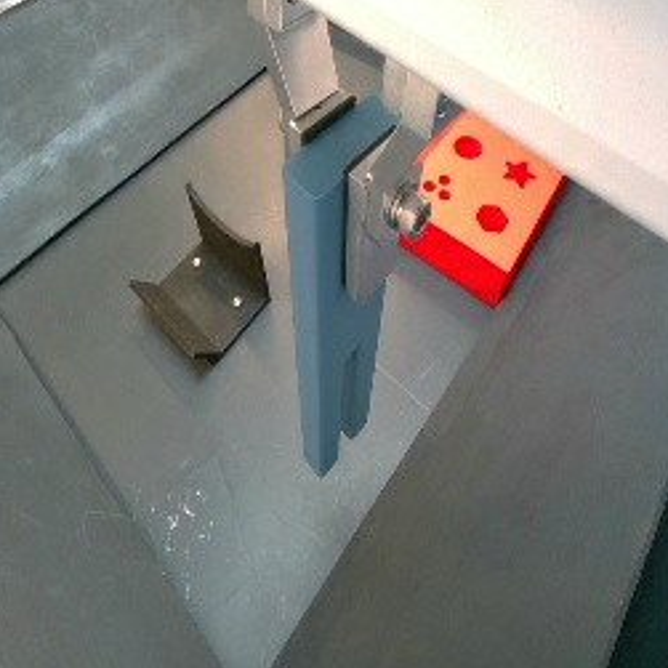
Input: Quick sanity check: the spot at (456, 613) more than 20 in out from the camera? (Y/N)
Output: N
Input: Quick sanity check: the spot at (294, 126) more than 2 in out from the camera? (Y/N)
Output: Y
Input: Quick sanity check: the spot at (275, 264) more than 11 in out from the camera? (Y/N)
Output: Y
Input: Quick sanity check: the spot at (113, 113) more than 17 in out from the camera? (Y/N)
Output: Y
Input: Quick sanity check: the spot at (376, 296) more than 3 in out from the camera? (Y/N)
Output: Y
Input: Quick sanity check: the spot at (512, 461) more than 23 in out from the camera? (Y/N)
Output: N
